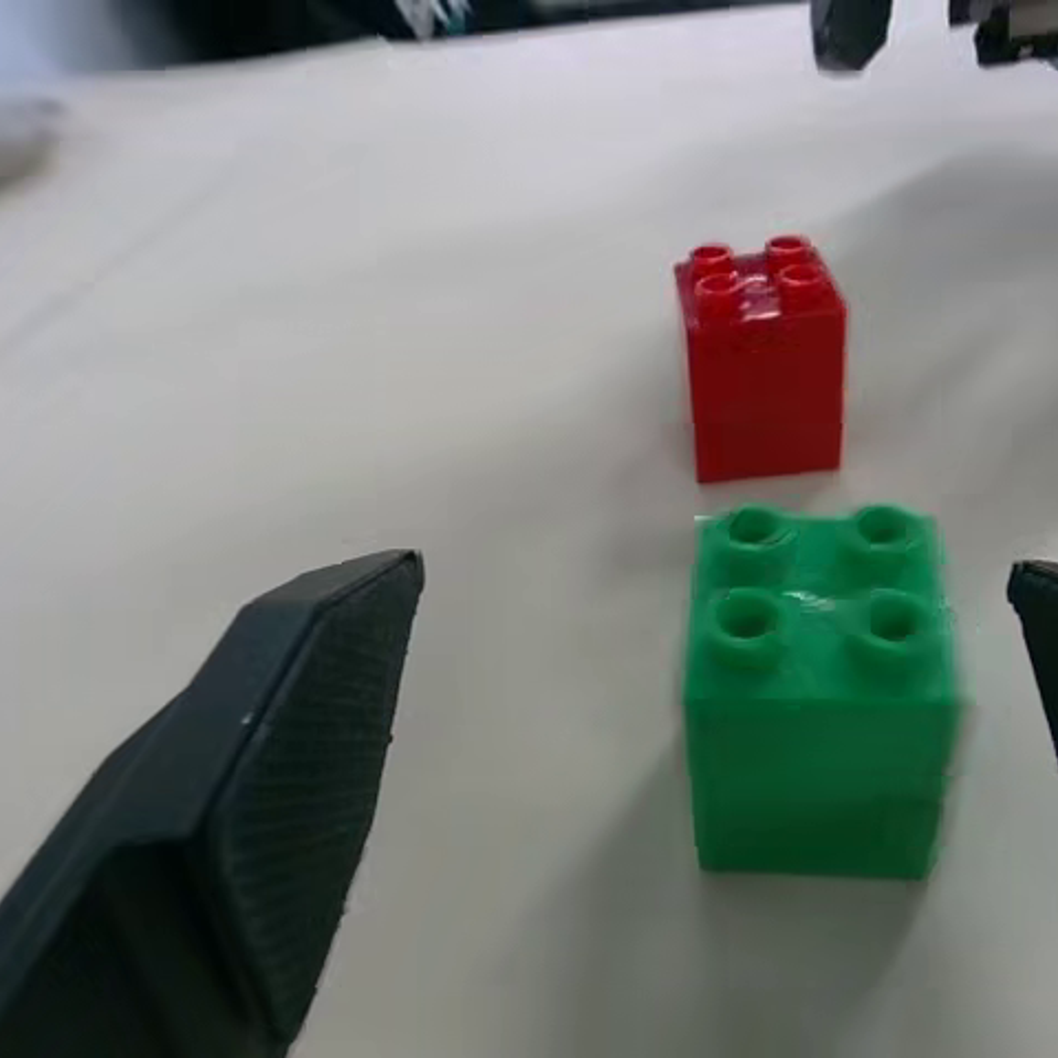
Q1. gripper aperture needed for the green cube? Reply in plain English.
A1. To fit around the green cube, the fingers should spread 3.1 centimetres.

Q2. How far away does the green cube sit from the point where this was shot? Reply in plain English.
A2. Along the camera's viewing axis, the green cube is 10.2 centimetres out.

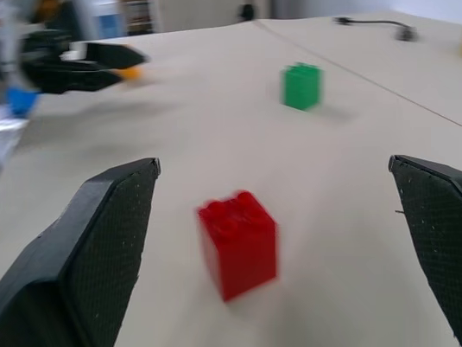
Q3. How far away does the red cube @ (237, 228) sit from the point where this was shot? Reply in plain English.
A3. Along the camera's viewing axis, the red cube @ (237, 228) is 15.7 centimetres out.

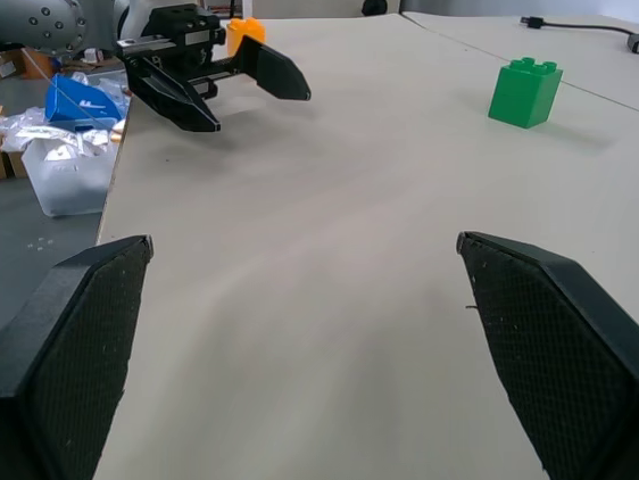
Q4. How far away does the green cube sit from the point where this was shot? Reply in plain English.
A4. Along the camera's viewing axis, the green cube is 31.2 centimetres out.

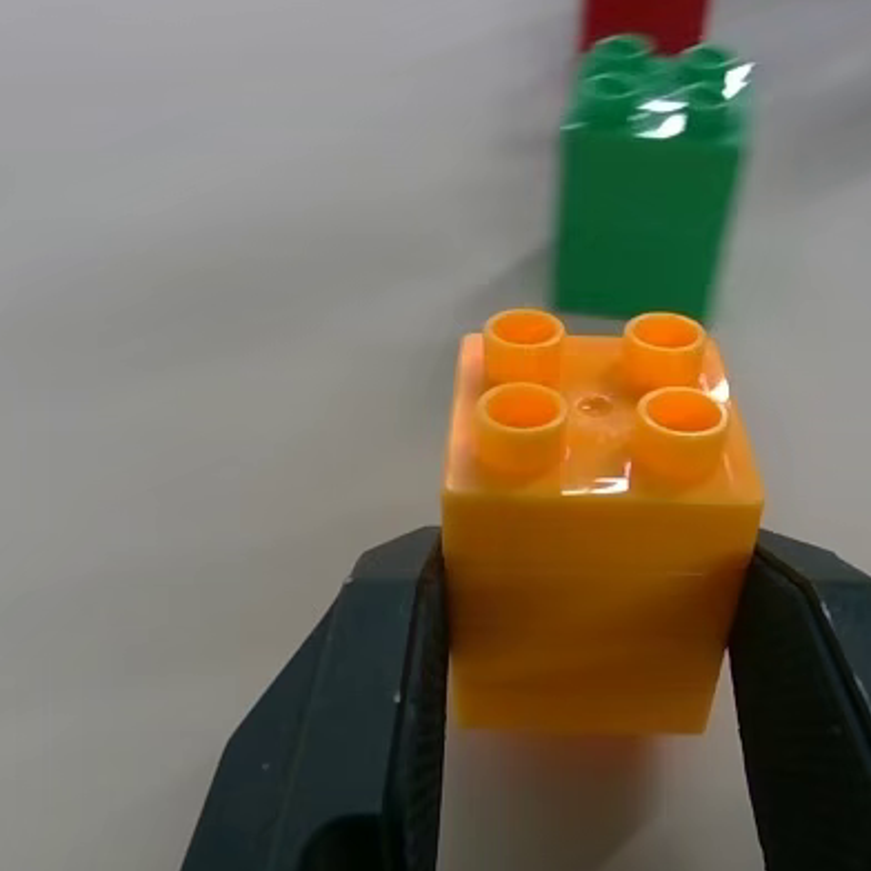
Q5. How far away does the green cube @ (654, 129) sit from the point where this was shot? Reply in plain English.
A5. Along the camera's viewing axis, the green cube @ (654, 129) is 15.0 centimetres out.

